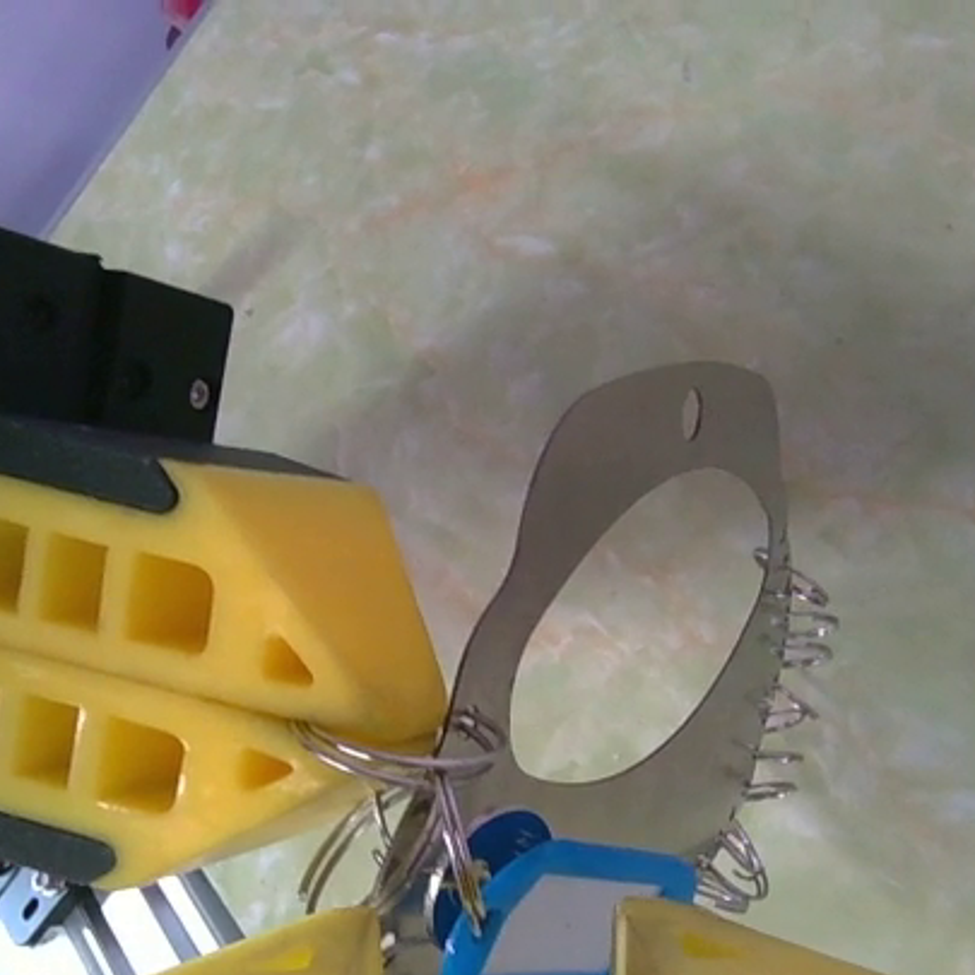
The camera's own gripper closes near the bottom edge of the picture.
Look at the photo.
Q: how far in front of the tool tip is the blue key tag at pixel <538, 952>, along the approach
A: 1 cm in the pointing direction.
